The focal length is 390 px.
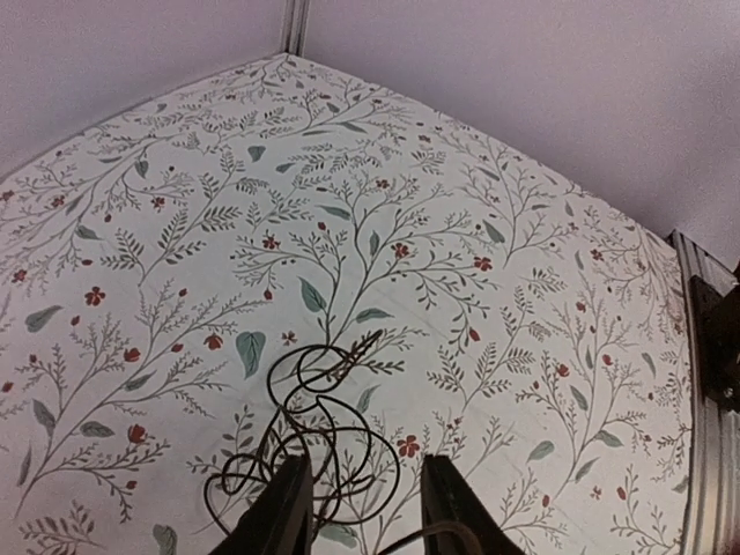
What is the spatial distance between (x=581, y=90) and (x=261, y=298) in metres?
0.508

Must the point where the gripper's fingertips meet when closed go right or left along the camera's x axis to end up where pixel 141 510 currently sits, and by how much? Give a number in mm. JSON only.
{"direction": "left", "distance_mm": 120}

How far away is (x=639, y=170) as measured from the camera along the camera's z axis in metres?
0.480

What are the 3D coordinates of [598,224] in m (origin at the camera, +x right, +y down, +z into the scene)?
(0.291, -0.059, 0.434)

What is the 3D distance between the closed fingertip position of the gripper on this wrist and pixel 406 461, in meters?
0.135

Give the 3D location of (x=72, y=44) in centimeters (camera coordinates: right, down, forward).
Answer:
(-33.4, -25.9, 30.9)

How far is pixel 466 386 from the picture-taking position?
25.4cm

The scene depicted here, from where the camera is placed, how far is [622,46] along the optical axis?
39.5 cm

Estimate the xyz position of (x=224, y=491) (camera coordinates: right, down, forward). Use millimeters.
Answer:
(-76, 118, 180)

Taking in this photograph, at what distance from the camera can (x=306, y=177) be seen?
1.208ft

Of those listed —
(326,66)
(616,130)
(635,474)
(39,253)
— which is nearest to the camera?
(635,474)

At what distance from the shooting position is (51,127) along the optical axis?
13.55 inches

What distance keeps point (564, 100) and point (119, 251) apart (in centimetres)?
57.6

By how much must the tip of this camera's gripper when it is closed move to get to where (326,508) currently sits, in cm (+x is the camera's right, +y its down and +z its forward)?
(-2.2, 7.6, 9.3)

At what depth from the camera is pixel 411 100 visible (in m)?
0.549

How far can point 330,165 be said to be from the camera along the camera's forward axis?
39.0 centimetres

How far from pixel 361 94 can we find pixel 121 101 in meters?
0.335

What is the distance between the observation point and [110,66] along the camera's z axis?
0.374 m

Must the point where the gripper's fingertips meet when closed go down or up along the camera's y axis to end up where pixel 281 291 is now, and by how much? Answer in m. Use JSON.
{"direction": "up", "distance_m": 0.038}

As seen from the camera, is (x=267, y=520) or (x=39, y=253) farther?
(x=39, y=253)

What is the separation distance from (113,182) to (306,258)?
0.208 meters

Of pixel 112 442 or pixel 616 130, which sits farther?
pixel 616 130

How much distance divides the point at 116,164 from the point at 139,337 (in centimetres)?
21.1

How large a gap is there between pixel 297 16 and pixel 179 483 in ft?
2.317

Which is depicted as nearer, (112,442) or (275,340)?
(112,442)

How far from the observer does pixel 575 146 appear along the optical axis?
1.691 feet

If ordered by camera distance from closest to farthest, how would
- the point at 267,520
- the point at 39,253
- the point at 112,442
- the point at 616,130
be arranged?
the point at 267,520, the point at 112,442, the point at 39,253, the point at 616,130
